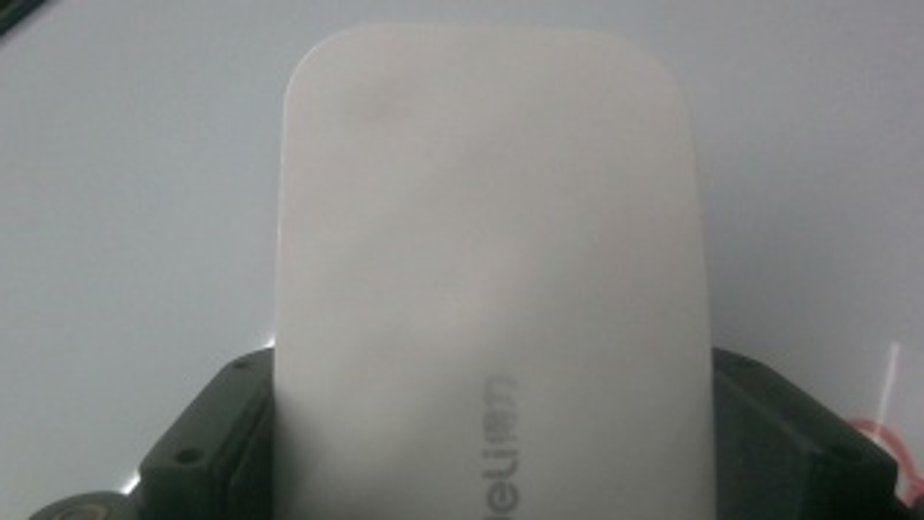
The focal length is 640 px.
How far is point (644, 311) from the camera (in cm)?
9.1
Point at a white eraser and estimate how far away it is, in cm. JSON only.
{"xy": [498, 503], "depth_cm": 8.6}
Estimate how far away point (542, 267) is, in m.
0.091
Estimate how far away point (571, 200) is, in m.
0.092
